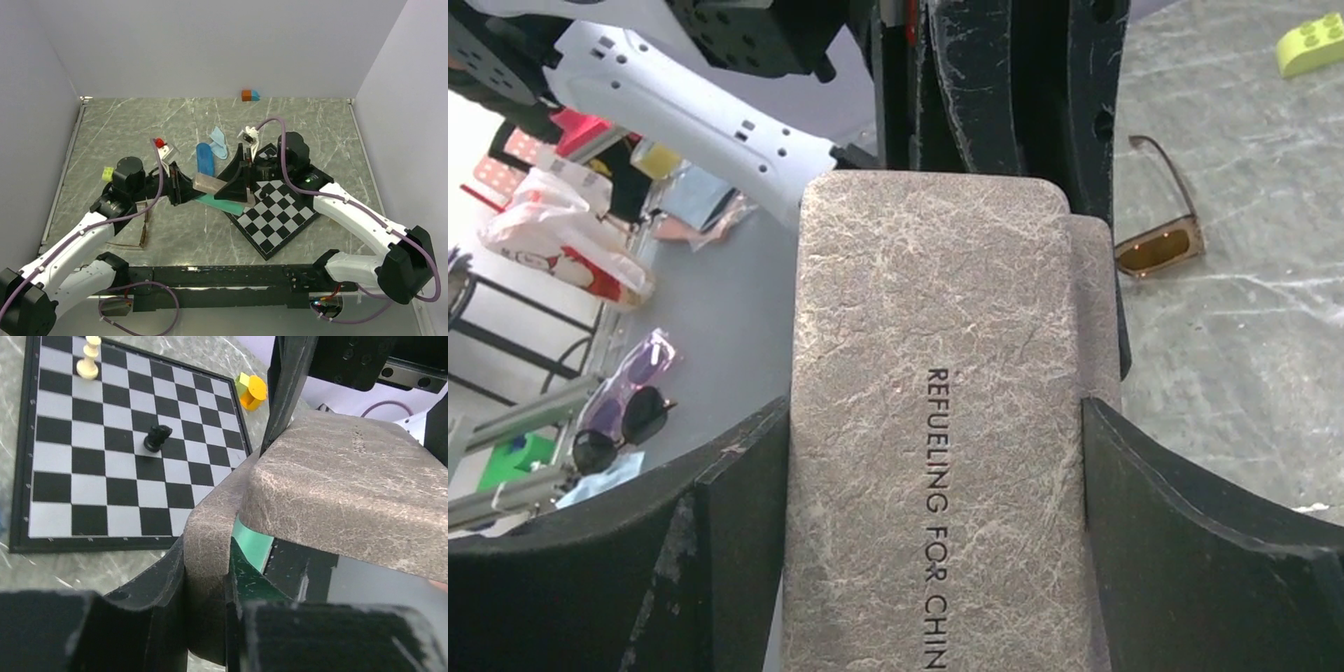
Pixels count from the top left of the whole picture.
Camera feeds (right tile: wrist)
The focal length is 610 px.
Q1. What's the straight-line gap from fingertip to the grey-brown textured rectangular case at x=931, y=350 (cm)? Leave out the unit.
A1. 1.8

